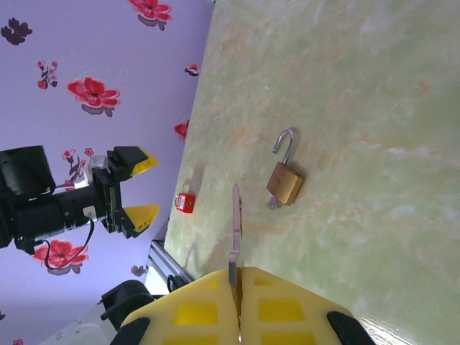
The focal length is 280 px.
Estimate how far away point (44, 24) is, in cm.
62.4
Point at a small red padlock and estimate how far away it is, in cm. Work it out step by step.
Position in the image: (184, 200)
Endpoints: (182, 211), (186, 193)
Size in pixels = √((186 - 182)² + (211 - 193)²) = 18 px
True size ≈ 3.9 cm
Depth = focal length · true size / size in pixels = 280 · 3.9 / 18 = 60.7 cm
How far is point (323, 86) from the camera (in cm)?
34.2
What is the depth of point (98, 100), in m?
0.690
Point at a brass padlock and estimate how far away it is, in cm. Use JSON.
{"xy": [284, 182], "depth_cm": 34.4}
